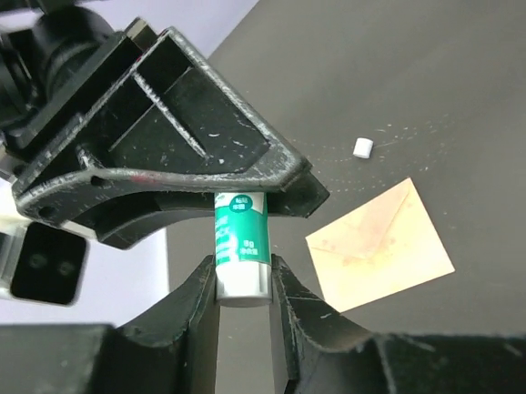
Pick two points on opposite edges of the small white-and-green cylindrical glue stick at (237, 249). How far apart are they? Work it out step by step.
Real size ≈ 1.9 cm
Endpoints: (216, 250), (270, 249)
Size in pixels = √((270 − 216)² + (250 − 249)²) = 54 px
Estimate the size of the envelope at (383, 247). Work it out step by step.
Real size ≈ 15.9 cm
Endpoints: (318, 279), (432, 224)
Size in pixels = √((432 − 318)² + (279 − 224)²) = 127 px
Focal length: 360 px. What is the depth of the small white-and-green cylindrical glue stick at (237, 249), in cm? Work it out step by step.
Distance = focal length × real size / size in pixels = 360 × 1.9 / 54 = 12.7 cm
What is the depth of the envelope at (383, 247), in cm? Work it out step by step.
Distance = focal length × real size / size in pixels = 360 × 15.9 / 127 = 45.1 cm
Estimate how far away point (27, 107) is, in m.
0.200
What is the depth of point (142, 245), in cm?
80.5
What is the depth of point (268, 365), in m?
0.525
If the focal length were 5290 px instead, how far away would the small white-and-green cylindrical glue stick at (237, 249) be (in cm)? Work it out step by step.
Distance = focal length × real size / size in pixels = 5290 × 1.9 / 54 = 186.1 cm
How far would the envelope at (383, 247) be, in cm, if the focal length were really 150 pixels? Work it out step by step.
Distance = focal length × real size / size in pixels = 150 × 15.9 / 127 = 18.8 cm
